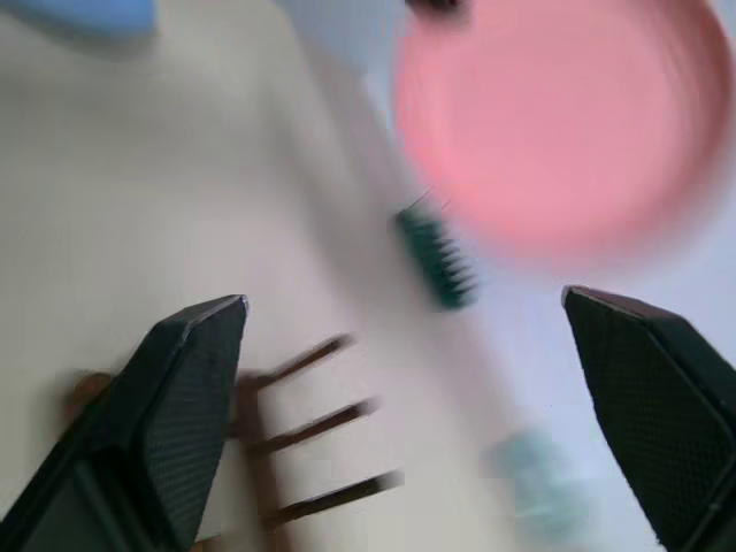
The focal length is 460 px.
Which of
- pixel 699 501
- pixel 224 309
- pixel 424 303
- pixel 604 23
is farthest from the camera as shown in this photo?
pixel 424 303

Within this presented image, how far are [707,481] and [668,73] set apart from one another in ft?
1.054

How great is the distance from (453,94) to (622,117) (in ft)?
0.378

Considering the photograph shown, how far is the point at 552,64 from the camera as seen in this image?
311 millimetres

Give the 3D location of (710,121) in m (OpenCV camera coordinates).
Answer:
(0.221, -0.098, 0.285)

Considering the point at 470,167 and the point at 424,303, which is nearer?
the point at 470,167

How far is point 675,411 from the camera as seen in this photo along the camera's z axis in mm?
65

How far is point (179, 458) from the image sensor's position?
2.61 inches

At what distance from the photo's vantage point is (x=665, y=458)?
2.68 inches

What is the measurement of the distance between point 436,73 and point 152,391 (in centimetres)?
26.1

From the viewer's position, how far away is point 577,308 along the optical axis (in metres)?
0.096

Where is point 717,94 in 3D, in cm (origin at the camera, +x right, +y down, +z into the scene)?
(22.1, -11.2, 28.0)

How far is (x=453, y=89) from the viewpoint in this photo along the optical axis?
32.7cm

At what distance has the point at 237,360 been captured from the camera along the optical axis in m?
0.095

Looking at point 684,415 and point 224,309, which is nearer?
point 684,415

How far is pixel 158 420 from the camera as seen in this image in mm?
60

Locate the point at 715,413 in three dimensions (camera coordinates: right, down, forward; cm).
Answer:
(4.6, 1.8, 5.8)

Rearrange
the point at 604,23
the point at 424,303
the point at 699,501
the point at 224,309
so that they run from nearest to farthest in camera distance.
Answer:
the point at 699,501
the point at 224,309
the point at 604,23
the point at 424,303

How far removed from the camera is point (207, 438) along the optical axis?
0.078m

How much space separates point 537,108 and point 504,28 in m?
0.060

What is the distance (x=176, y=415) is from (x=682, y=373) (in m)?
0.073

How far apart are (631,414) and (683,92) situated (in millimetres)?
304

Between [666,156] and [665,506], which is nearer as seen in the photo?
[665,506]
